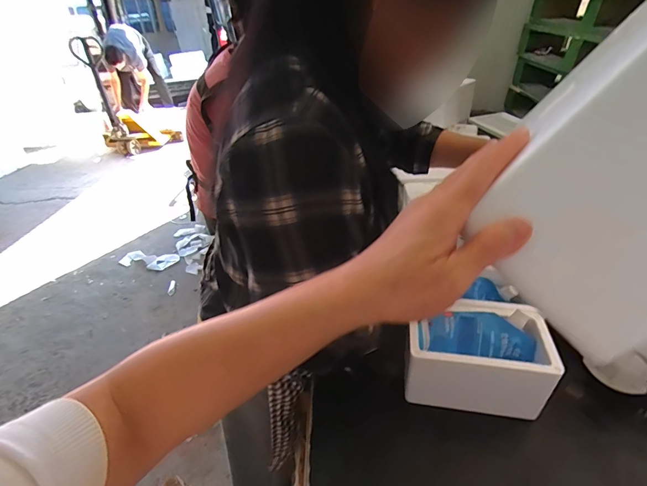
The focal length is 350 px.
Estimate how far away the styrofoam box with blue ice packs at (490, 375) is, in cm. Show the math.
Edge pixels: (406, 366), (564, 366)
Actual span ≈ 28.1 cm
Apparent span = 564 - 406 = 158 px
Distance = focal length · actual span / apparent span = 350 · 28.1 / 158 = 62.2 cm
